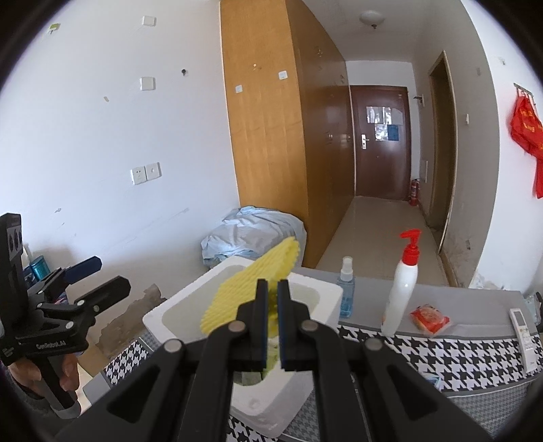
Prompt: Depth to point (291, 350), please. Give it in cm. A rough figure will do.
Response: Roughly 6cm.

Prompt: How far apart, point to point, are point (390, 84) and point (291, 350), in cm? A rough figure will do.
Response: Roughly 398cm.

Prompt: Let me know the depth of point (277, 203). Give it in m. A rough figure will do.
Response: Roughly 1.54m.

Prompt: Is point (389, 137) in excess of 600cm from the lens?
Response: No.

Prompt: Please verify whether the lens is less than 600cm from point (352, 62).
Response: Yes.

